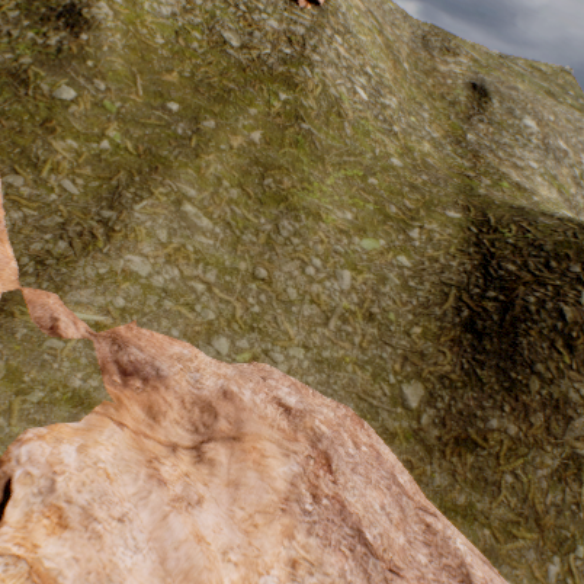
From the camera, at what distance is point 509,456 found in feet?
75.0

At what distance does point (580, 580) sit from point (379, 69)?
43.4 m

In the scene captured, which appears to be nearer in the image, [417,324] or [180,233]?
[180,233]

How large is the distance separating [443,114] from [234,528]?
1847 inches

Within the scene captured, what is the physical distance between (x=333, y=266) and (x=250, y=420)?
1151 centimetres

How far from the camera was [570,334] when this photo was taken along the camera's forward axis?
26160mm

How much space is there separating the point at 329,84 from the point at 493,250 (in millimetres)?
19357

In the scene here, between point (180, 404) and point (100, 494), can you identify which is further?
point (180, 404)

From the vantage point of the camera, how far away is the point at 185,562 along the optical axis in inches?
579

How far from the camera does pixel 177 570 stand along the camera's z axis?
14.5 meters

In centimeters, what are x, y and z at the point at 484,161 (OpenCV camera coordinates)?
(1771, -1198, 4388)

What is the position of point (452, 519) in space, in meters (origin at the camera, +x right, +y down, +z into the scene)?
(7.24, 10.30, 20.98)

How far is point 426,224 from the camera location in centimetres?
3265

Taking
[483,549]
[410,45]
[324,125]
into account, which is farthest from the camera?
[410,45]

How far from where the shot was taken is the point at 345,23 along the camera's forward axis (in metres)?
46.1

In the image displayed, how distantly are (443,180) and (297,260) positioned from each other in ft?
60.9

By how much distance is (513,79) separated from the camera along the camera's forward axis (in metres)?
65.2

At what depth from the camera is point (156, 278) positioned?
22.6 meters

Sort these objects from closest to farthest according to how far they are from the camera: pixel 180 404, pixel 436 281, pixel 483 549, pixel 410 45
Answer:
pixel 180 404, pixel 483 549, pixel 436 281, pixel 410 45

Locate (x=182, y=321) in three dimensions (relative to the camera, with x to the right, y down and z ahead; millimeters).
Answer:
(-5238, 1422, 21885)

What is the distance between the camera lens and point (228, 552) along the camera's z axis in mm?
15400

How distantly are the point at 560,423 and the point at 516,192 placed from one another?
22.5m

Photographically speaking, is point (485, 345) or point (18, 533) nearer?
point (18, 533)
